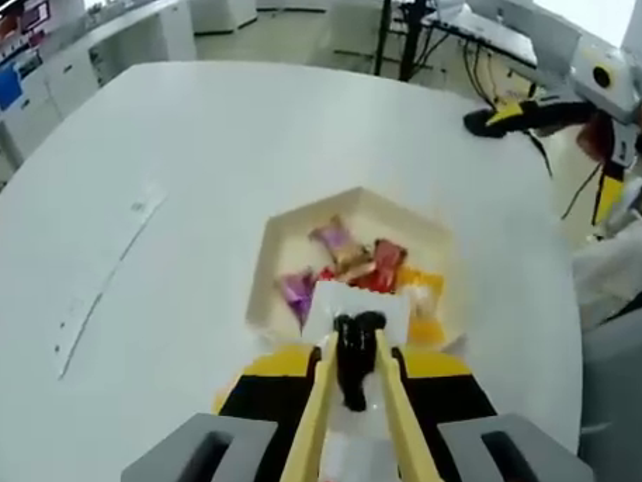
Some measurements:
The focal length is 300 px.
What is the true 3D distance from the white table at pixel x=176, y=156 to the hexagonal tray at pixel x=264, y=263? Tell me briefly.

They're about 275 mm apart.

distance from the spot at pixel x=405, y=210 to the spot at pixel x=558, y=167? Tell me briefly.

approx 2046 mm

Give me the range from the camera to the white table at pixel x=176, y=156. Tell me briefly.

The depth is 427 mm.

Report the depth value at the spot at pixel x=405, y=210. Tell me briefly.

It's roughly 315 mm from the lens.

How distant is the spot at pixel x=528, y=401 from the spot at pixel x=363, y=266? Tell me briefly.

My estimate is 226 mm.

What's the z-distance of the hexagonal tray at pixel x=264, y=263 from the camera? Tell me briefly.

289 mm.

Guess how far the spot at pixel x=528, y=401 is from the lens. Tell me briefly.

212 mm from the camera.

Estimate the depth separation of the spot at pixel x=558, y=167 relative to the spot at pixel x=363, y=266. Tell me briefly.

Close to 1273 mm.

